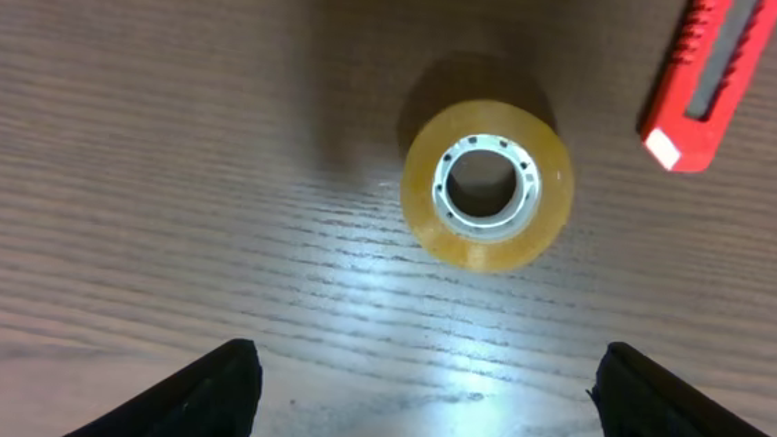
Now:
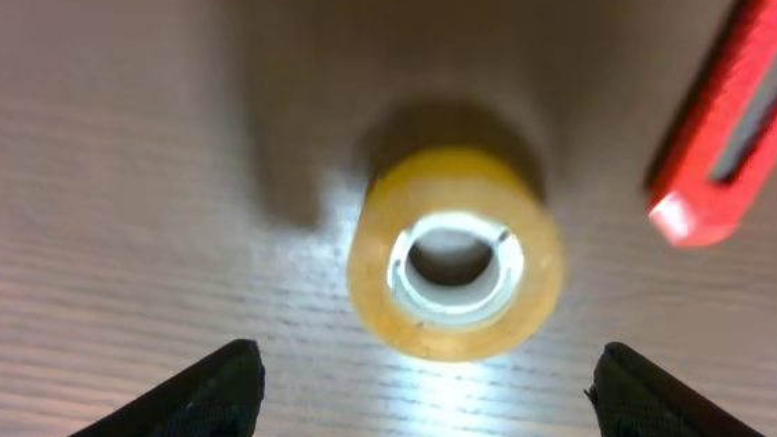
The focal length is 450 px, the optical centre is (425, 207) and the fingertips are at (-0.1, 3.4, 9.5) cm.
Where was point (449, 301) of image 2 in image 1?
[480, 222]
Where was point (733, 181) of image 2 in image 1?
[707, 119]
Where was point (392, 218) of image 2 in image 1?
[436, 142]
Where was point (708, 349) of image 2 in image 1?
[707, 279]
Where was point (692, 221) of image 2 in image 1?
[678, 150]
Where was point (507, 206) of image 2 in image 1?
[525, 127]
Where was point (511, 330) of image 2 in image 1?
[532, 241]
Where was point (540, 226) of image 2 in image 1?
[553, 145]
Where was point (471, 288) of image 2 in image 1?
[499, 214]
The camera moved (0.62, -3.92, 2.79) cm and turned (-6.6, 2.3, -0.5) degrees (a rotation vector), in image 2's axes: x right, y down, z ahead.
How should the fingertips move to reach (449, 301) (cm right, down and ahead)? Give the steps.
In image 1: (480, 222)
Lens distortion: small
With the camera's turn undone = (480, 222) rotated by (6.6, -2.3, 0.5) degrees = (462, 171)
Disparity in y = 171 - 301 = -130 px
Pixels from centre = 171 - 207 = -36 px
Depth = (focal length * move down - pixels from centre * move ahead) / disparity = (450 * (-3.92) - (-36) * 2.79) / (-130) = (-1764 - (-100.44)) / (-130) = -1663.56 / (-130) = 12.8 cm
Right of the camera = (x - centre x) * depth / focal length = (449 - 425) * 12.8 / 450 = 0.7 cm
Down from the camera = (y - centre y) * depth / focal length = (301 - 207) * 12.8 / 450 = 2.7 cm
Offset = (right, down, depth) - fingertips = (0.7, 2.7, 12.8) - (-0.1, 3.4, 9.5) = (0.8, -0.7, 3.3) cm
If I closed now, would that point be between the fingertips? no
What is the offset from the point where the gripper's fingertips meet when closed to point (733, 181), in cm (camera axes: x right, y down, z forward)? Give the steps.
In image 1: (707, 119)
Lens distortion: small
With the camera's turn undone = (707, 119) rotated by (6.6, -2.3, 0.5) degrees = (691, 69)
Disparity in y = 69 - 181 = -112 px
Pixels from centre = 69 - 207 = -138 px
Depth = (focal length * move down - pixels from centre * move ahead) / disparity = (450 * (-3.92) - (-138) * 2.79) / (-112) = (-1764 - (-385.02)) / (-112) = -1378.98 / (-112) = 12.3 cm
Right of the camera = (x - centre x) * depth / focal length = (733 - 425) * 12.3 / 450 = 8.4 cm
Down from the camera = (y - centre y) * depth / focal length = (181 - 207) * 12.3 / 450 = -0.7 cm
Offset = (right, down, depth) - fingertips = (8.4, -0.7, 12.3) - (-0.1, 3.4, 9.5) = (8.5, -4.1, 2.8) cm
If I closed now, would that point be between the fingertips? no
